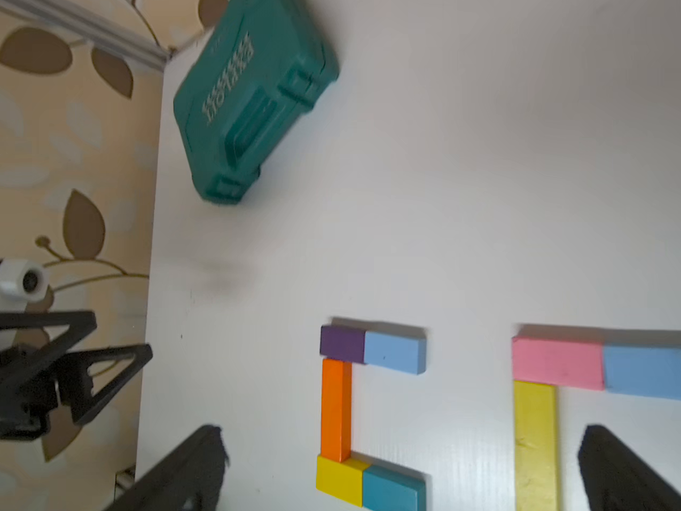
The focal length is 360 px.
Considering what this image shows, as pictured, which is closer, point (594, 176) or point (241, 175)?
point (594, 176)

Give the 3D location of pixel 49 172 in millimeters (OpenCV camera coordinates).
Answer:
(-492, -134, 699)

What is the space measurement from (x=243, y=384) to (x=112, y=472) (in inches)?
17.27

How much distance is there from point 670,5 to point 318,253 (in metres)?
0.352

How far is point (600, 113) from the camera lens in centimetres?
23.3

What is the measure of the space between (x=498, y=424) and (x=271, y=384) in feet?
0.885

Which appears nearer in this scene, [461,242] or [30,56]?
[461,242]

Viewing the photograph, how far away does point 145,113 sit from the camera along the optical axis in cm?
80.7

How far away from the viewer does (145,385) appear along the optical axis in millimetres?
659

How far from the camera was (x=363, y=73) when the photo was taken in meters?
0.388

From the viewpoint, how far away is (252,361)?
473 millimetres

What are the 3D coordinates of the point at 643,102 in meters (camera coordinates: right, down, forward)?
(0.207, -0.097, 0.216)

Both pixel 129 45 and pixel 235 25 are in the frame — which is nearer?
pixel 235 25

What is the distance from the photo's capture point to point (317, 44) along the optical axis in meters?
0.406

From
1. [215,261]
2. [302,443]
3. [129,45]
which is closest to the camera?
[302,443]

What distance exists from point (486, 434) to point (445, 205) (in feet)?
0.586

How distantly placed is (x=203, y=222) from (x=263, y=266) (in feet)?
0.535

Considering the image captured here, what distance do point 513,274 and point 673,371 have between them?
112mm

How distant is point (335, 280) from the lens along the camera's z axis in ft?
1.280

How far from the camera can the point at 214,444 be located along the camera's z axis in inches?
3.99

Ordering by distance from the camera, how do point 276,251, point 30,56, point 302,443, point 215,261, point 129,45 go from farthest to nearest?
point 129,45 → point 30,56 → point 215,261 → point 276,251 → point 302,443

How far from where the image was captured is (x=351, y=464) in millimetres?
347

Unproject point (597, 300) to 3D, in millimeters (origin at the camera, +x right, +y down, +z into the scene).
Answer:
(179, 29, 226)
